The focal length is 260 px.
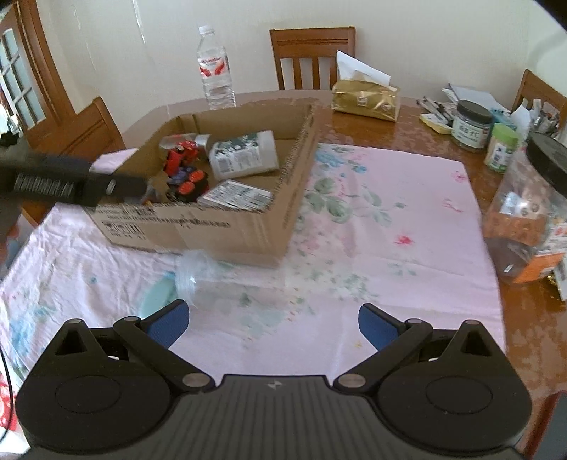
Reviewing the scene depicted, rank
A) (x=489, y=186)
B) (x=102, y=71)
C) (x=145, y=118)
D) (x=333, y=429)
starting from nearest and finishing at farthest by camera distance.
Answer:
(x=333, y=429) < (x=489, y=186) < (x=145, y=118) < (x=102, y=71)

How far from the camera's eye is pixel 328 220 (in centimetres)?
29.5

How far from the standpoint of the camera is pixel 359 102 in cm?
44.4

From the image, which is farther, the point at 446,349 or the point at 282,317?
the point at 282,317

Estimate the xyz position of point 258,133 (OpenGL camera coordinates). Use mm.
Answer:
(-21, 148, -336)

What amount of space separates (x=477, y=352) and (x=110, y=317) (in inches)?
12.48

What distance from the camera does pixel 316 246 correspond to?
273 millimetres

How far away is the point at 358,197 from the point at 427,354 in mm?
258

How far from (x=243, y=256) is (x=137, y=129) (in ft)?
1.98

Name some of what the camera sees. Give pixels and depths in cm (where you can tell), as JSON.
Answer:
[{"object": "pink cloth", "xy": [390, 219], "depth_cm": 28.3}, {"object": "clear plastic cup", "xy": [201, 279]}]

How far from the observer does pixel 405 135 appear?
0.41 meters

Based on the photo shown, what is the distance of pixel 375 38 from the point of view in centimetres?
87.4

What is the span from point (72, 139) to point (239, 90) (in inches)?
38.75

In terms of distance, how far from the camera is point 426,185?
1.019 ft

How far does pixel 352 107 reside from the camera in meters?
0.46

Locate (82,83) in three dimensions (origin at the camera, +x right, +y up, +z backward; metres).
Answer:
(-1.422, 1.182, -1.287)

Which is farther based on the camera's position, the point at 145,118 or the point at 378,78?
the point at 145,118

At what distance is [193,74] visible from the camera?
121.6 centimetres
